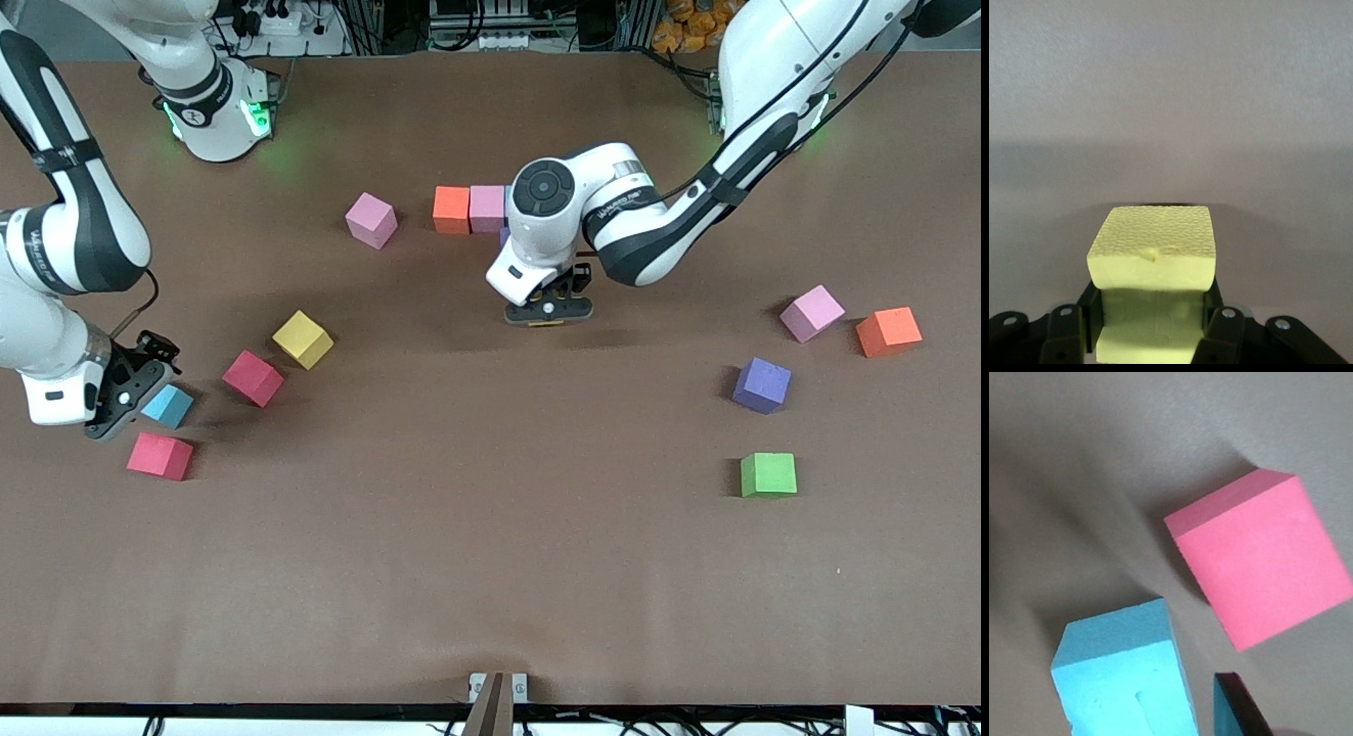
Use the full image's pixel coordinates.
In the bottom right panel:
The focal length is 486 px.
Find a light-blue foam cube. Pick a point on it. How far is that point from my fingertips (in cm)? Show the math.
Where the fingertips would meet: pixel (1072, 680), depth ≈ 16.4 cm
Light-blue foam cube: pixel (1126, 703), depth ≈ 21.9 cm
Forward = object depth - fingertip depth = 21.9 - 16.4 = 5.5 cm
Right of the fingertips ≈ 2.1 cm
Down from the fingertips ≈ 3.1 cm
Straight-line distance = √(forward² + right² + down²) = √(5.5² + 2.1² + 3.1²) = 6.7 cm
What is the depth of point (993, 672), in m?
0.28
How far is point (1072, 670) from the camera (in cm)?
21.9
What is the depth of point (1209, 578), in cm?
21.0
